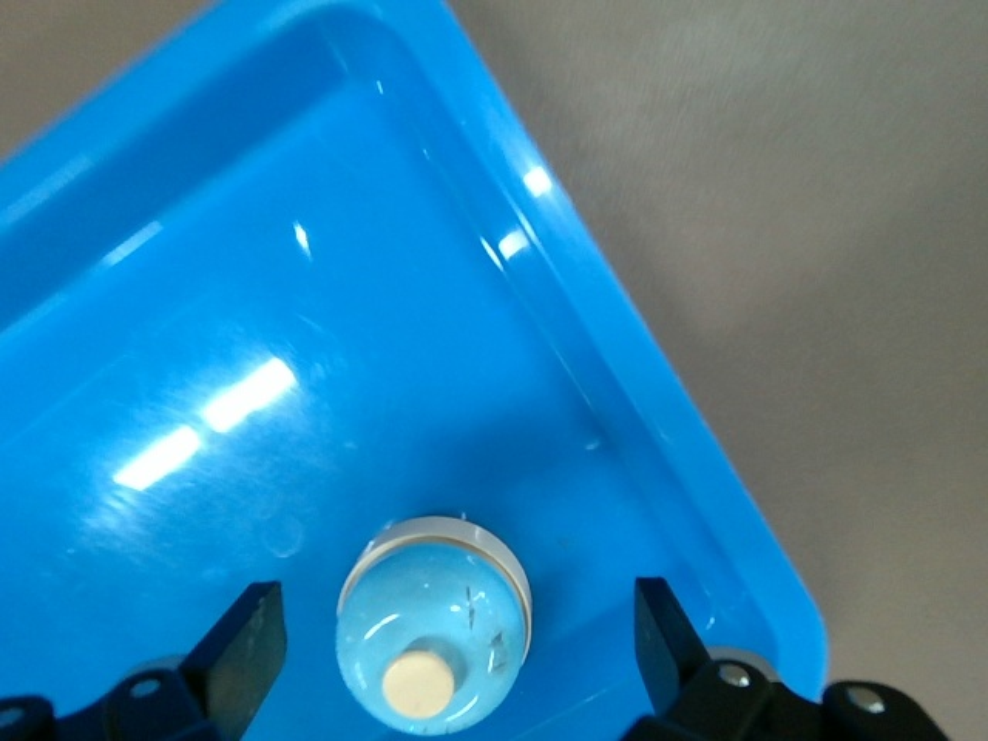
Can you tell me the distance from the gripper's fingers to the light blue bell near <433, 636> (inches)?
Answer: Around 0.7 inches to the light blue bell near <433, 636>.
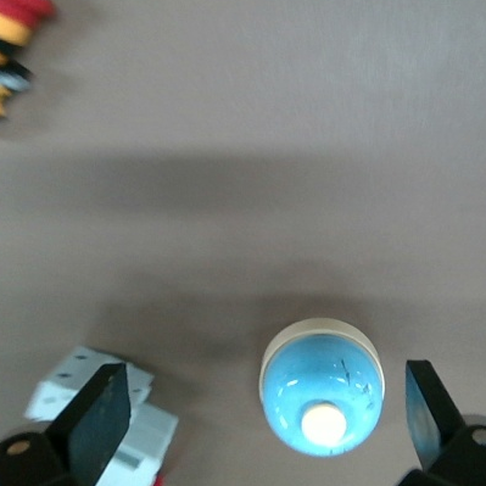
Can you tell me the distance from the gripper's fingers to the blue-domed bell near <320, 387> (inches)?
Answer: Around 2.3 inches to the blue-domed bell near <320, 387>.
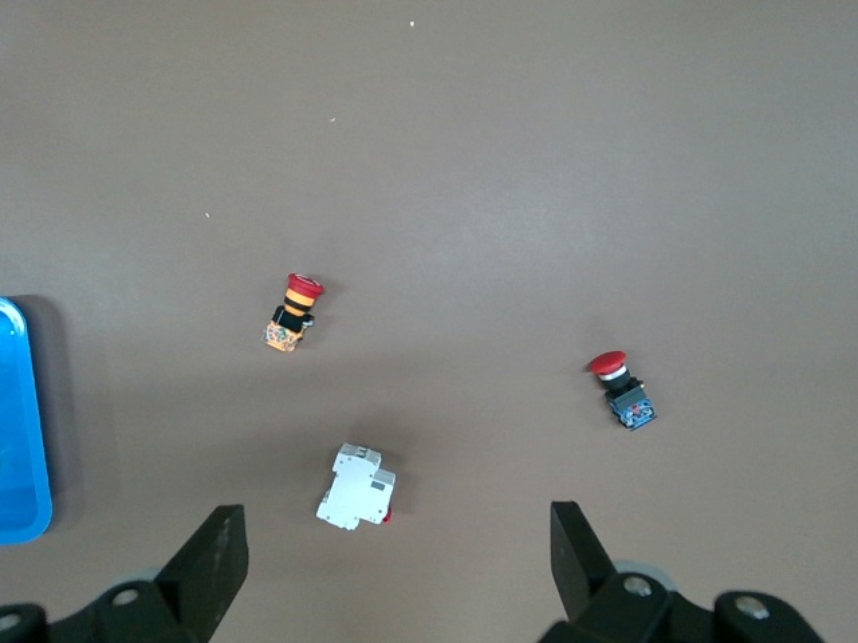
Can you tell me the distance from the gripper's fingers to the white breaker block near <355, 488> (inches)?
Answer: Around 15.4 inches to the white breaker block near <355, 488>.
